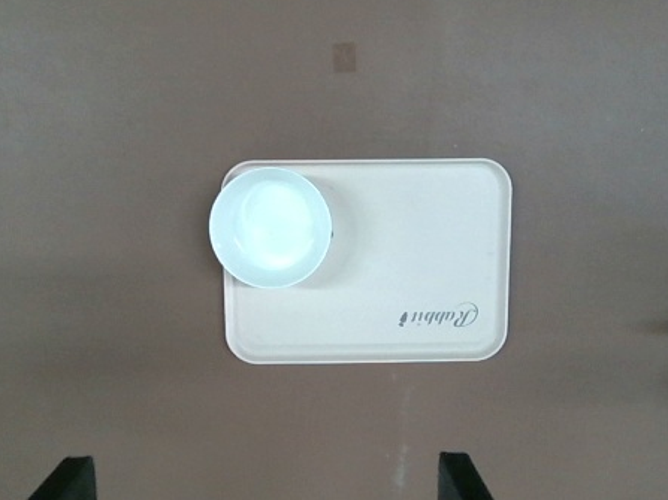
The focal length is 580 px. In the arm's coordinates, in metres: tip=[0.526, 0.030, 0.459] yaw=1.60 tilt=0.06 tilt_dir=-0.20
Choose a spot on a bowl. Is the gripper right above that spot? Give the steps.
Bowl: pixel (269, 218)
Spot straight below the gripper: (302, 245)
Error right in the image ≈ -0.033 m
Error up in the image ≈ 0.029 m
Image right, in the arm's axes = (cos(yaw), sin(yaw)) = (cos(1.60), sin(1.60)) = (-0.029, 1.000)
Image up, in the arm's axes = (-sin(yaw), cos(yaw)) = (-1.000, -0.029)
Move = error right × image right + error up × image up = -0.033 × (-0.029, 1.000) + 0.029 × (-1.000, -0.029) = (-0.028, -0.034) m
New position = tip + move = (0.526, 0.030) + (-0.028, -0.034) = (0.498, -0.004) m
Distance to move = √((-0.028)² + (-0.034)²) = 0.044 m
Lined up (within 0.02 m)? 0.044 ≥ 0.02, so no
